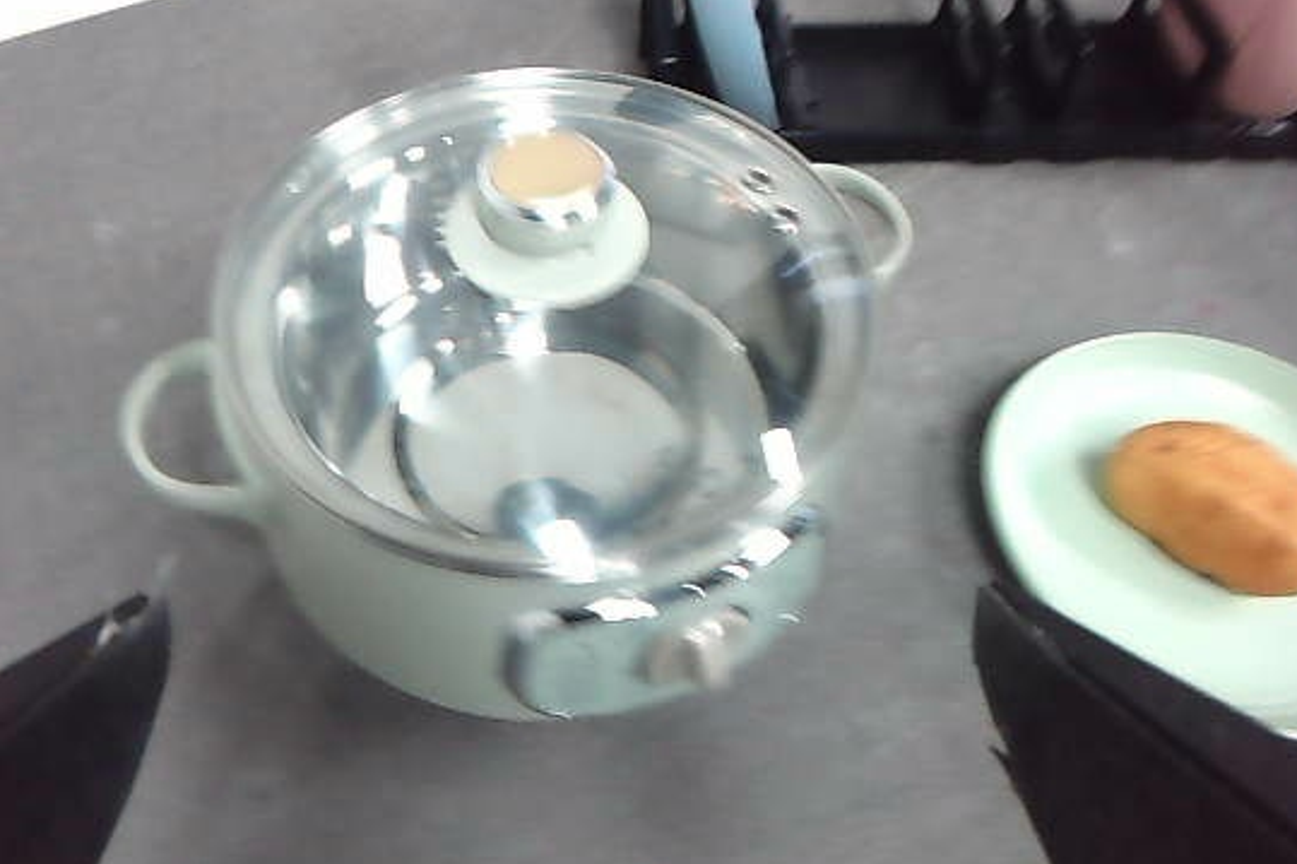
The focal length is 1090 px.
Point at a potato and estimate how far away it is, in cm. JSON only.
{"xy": [1206, 489], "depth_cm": 46.3}
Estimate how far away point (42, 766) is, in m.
0.094
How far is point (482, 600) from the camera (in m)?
0.344
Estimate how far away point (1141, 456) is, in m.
0.488
